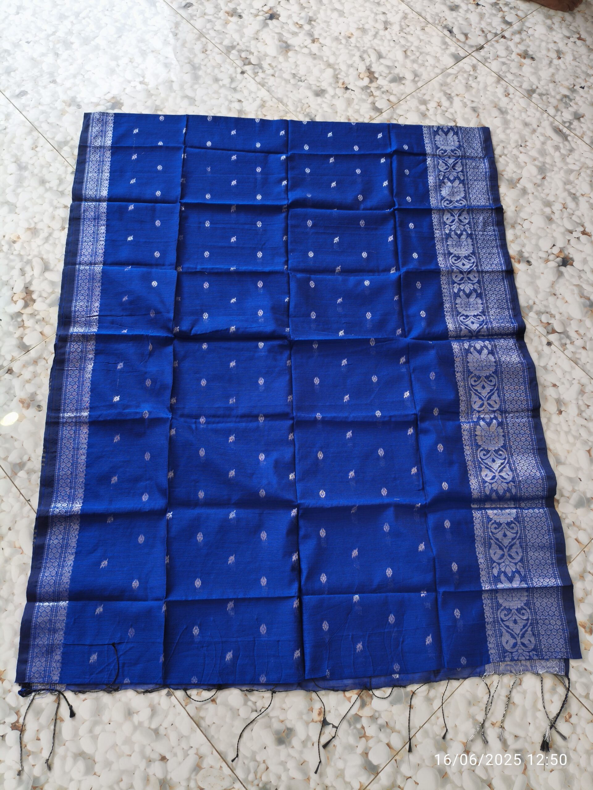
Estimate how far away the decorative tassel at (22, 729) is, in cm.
113.9
